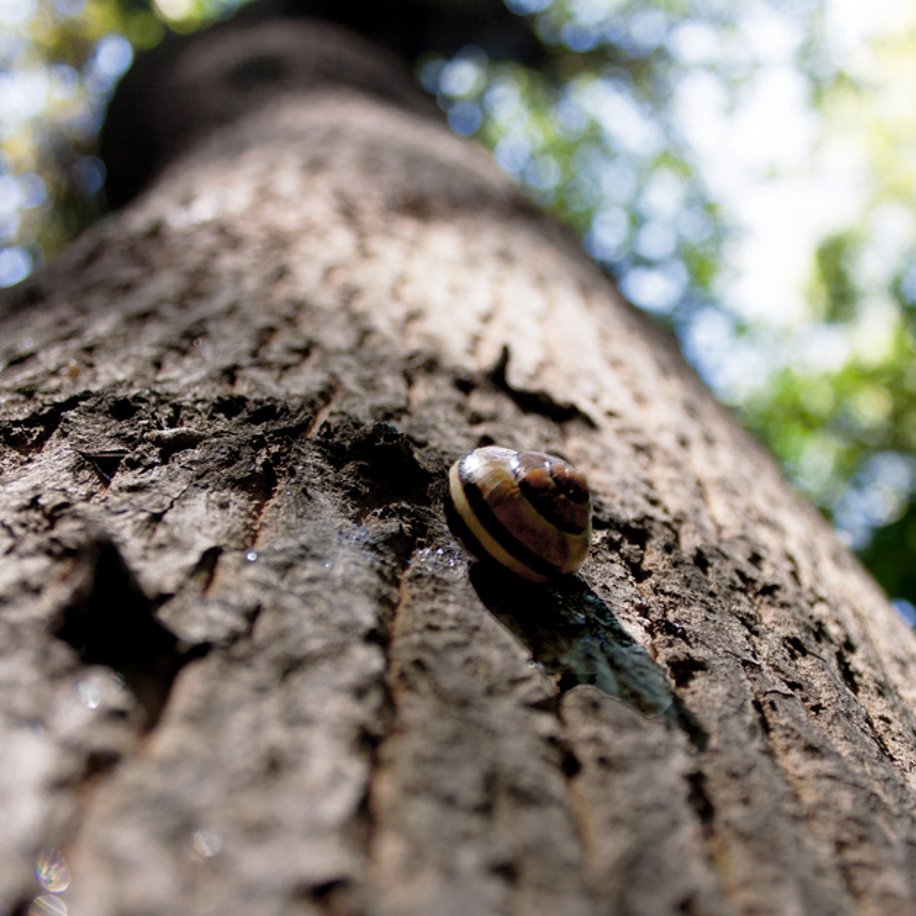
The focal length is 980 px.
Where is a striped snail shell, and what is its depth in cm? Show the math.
Pixel: (519, 511)
Edge pixels: (449, 471), (588, 549)
Size in pixels = √((588 − 449)² + (549 − 471)²) = 159 px
True size ≈ 2.0 cm
Depth = focal length × true size / size in pixels = 980 × 2.0 / 159 = 12.3 cm
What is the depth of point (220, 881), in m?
0.084
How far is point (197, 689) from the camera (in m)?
0.098
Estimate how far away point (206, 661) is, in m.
0.101
